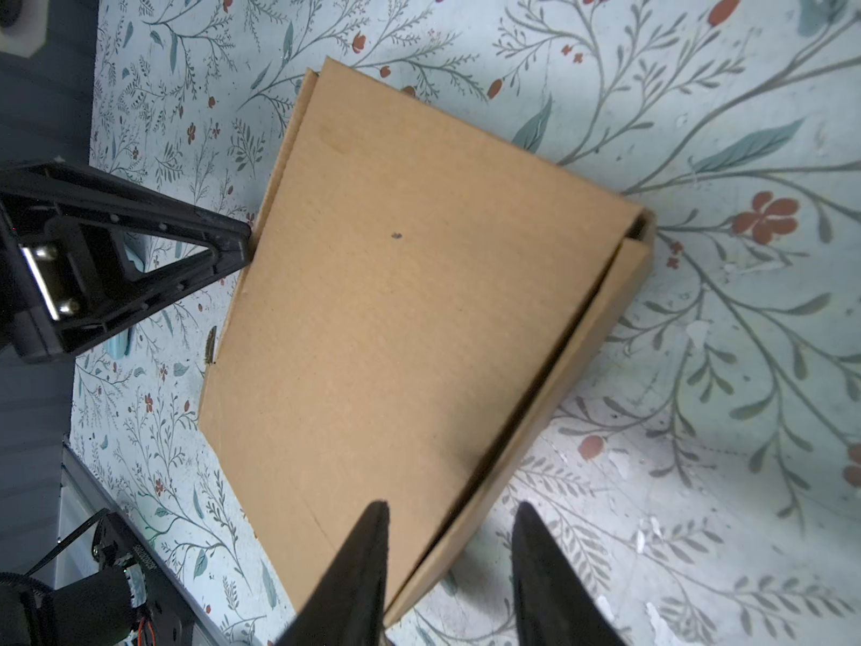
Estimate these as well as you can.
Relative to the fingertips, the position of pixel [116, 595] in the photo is lower.
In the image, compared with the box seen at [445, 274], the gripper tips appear lower.
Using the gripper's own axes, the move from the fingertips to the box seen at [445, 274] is 0 in left, 2 in up and 2 in forward.
